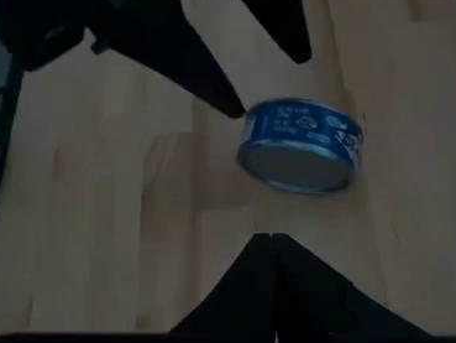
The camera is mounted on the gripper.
Quick check: width of the blue-labelled tin in m? Just the number.
0.076
What's the range from the camera to the blue-labelled tin in m? Just the number.
0.245
